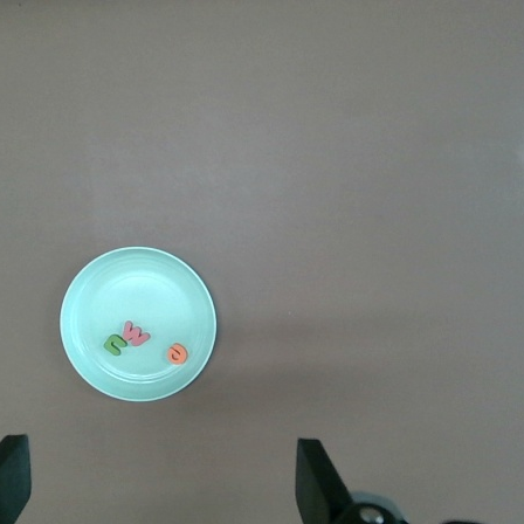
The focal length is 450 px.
teleop here, will the blue plate fit between the pads at 100 millimetres open? Write 1 for yes and 0 for no.
Answer: 0
Work out how far the blue plate is from the camera's viewpoint. Tell me briefly.
Answer: Approximately 595 millimetres.
